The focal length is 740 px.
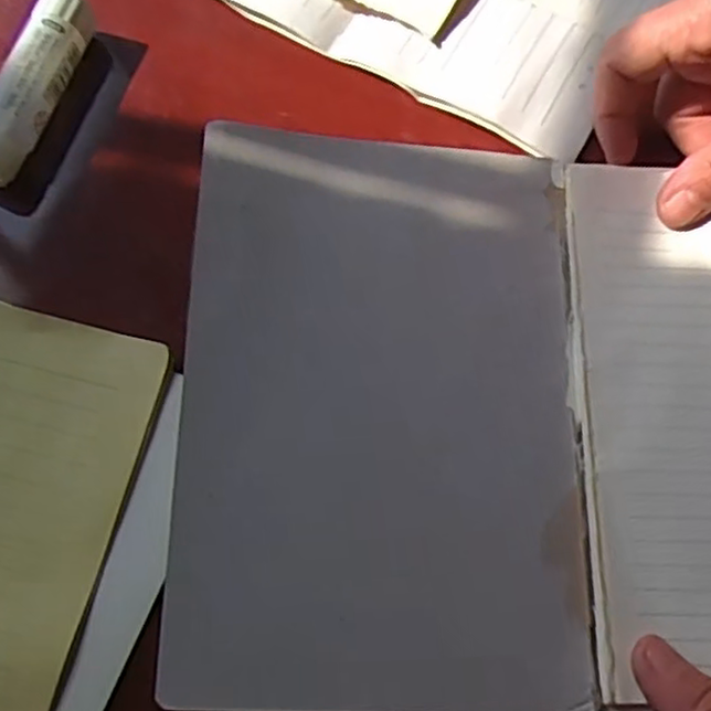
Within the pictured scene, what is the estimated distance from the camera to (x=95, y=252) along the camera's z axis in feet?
0.969

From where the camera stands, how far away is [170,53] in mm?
328

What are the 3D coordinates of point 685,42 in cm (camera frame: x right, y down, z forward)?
(11.8, -11.2, 27.2)

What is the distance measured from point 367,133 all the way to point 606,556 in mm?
195

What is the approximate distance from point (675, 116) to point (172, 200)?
0.206 m

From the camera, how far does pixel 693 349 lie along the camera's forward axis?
0.279 meters

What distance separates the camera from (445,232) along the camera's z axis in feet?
0.952

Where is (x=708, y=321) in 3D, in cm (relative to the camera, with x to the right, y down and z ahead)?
(13.3, -1.3, 28.3)

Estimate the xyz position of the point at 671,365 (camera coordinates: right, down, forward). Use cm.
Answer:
(11.7, 0.4, 27.6)

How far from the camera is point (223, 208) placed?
0.915 ft

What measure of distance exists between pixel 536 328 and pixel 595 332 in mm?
22

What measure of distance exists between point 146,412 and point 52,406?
0.035 metres

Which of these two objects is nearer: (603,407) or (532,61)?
(603,407)

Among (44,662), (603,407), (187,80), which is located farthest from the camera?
(187,80)

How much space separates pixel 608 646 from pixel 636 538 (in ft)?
0.124

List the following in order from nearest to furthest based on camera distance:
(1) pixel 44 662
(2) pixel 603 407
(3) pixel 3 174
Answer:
1. (1) pixel 44 662
2. (2) pixel 603 407
3. (3) pixel 3 174

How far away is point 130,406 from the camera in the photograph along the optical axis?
268 millimetres

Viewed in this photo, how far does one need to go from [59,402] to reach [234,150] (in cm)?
11.5

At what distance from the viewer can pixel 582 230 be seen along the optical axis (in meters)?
0.293

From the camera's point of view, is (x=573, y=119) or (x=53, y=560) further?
(x=573, y=119)

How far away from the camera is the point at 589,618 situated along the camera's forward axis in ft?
0.810

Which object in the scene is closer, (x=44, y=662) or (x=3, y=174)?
(x=44, y=662)

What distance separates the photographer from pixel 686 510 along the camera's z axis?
0.257m
